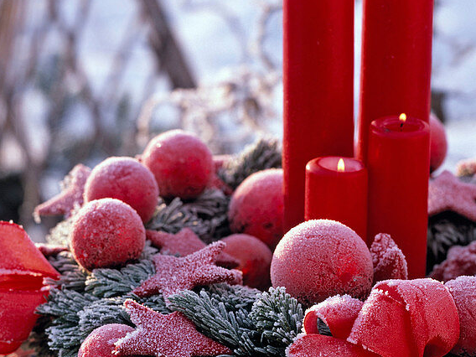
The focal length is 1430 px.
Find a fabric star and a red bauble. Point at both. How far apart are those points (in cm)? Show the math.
Fabric star: at (165, 339), depth ≈ 109.6 cm
Red bauble: at (322, 262), depth ≈ 112.0 cm
Offset in the image plane ≈ 13.4 cm
Depth offset = 112.0 - 109.6 = 2.4 cm
Straight-line distance = √(offset in the image plane² + depth offset²) = √(13.4² + 2.4²) = 13.6 cm
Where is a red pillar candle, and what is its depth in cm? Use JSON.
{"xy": [315, 78], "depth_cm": 122.1}
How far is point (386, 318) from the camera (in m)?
1.05
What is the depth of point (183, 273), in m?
1.17
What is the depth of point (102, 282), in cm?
119.9
